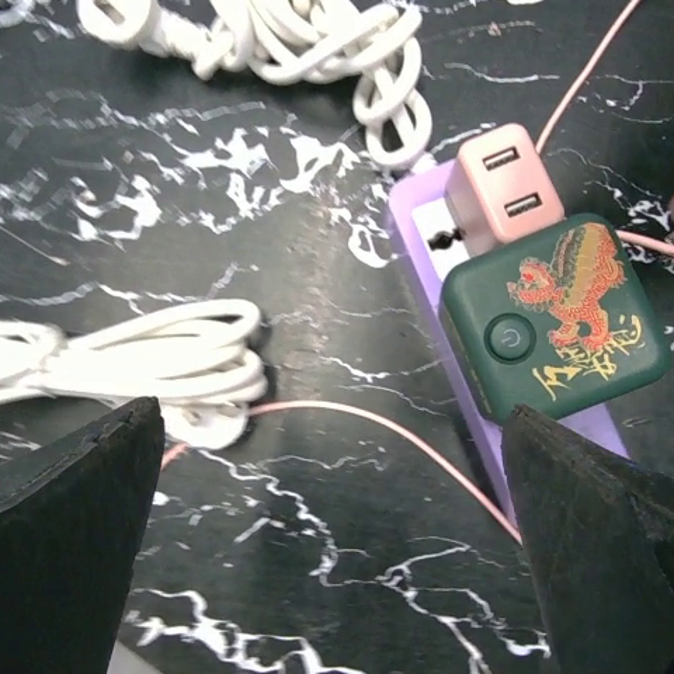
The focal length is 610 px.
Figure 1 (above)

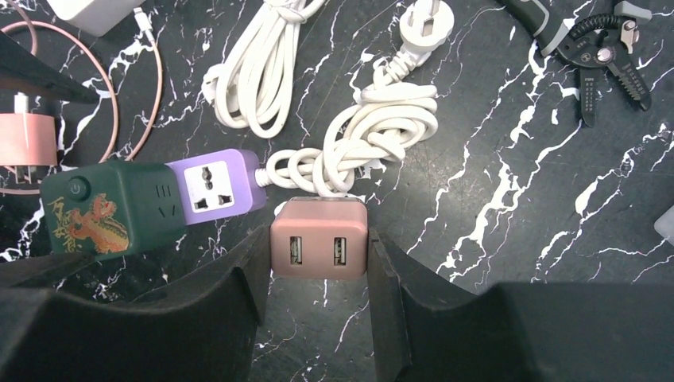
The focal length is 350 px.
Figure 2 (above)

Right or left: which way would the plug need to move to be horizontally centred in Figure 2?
Right
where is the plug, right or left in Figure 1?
Right
